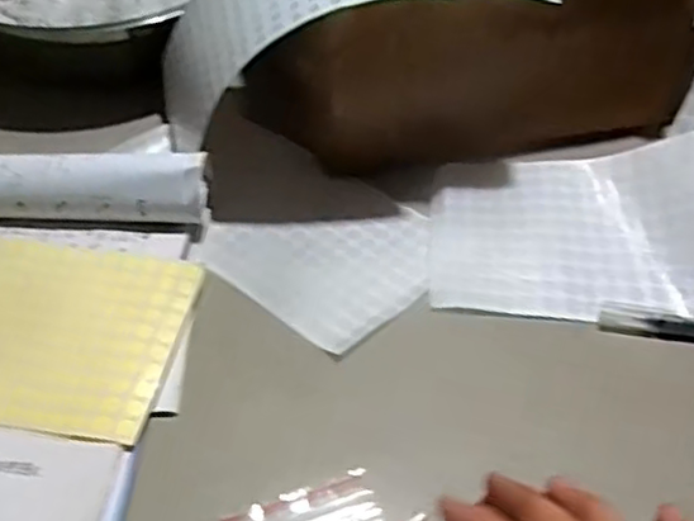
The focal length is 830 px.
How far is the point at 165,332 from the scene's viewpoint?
425 mm

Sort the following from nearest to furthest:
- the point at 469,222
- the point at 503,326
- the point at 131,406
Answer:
1. the point at 131,406
2. the point at 503,326
3. the point at 469,222

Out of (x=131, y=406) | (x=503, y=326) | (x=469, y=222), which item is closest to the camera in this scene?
(x=131, y=406)

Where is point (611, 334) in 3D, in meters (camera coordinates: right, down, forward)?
(0.138, 0.039, 0.451)

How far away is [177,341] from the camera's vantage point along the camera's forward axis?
427 mm

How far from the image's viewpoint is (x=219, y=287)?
1.508ft

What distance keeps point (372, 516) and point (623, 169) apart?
273 mm

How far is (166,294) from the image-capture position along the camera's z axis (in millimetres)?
442

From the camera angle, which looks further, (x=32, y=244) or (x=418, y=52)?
(x=418, y=52)

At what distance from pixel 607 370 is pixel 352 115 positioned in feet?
0.711

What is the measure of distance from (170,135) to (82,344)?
202mm

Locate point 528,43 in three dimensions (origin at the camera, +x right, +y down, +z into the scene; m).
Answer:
(0.114, -0.137, 0.548)

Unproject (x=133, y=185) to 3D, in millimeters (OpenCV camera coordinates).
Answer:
(-123, -43, 471)

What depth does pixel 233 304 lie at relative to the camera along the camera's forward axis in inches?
17.85

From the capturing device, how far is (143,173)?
472 millimetres

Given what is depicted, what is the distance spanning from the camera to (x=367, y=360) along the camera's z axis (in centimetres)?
43.5

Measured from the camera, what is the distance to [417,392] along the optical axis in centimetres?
43.4

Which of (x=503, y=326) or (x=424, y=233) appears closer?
(x=503, y=326)

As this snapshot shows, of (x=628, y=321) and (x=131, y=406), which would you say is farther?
(x=628, y=321)

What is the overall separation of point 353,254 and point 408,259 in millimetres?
32

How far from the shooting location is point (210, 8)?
538 mm

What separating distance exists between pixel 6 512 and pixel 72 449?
40mm

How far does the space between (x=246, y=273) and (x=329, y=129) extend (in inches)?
4.64
